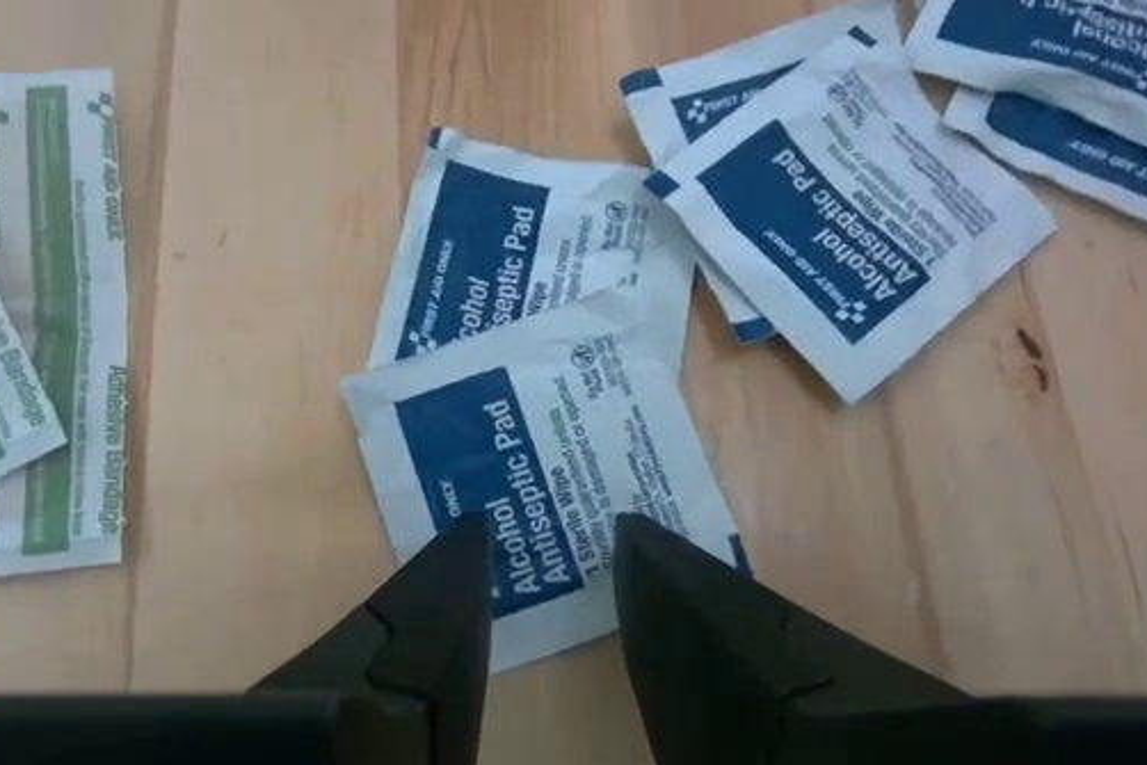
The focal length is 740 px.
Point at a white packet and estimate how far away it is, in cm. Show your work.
Location: (844, 204)
Endpoints: (757, 98), (954, 317)
Size in the image = √((954 - 757)² + (317 - 98)²) = 295 px
True size ≈ 5.0 cm
Depth = focal length · true size / size in the image = 740 · 5.0 / 295 = 12.5 cm
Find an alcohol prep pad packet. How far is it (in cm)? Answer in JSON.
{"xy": [1063, 149], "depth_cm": 12.6}
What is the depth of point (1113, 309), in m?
0.120
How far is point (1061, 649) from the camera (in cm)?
10.7
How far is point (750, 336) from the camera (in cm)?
12.0
